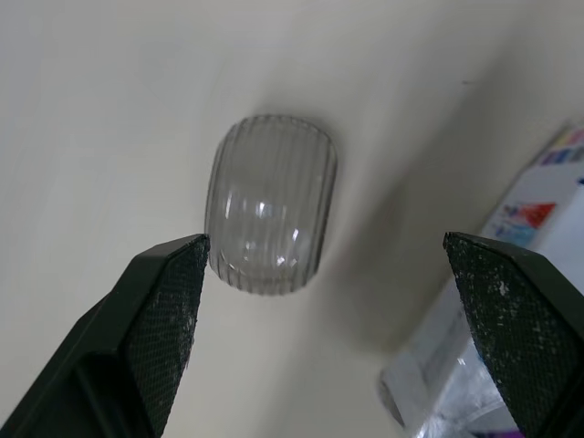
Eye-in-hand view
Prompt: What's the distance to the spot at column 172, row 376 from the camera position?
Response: Roughly 7.2 cm.

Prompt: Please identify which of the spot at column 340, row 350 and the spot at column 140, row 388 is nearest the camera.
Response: The spot at column 140, row 388.

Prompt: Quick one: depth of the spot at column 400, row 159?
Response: Roughly 13.7 cm.

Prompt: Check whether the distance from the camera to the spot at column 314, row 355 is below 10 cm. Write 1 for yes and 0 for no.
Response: 0

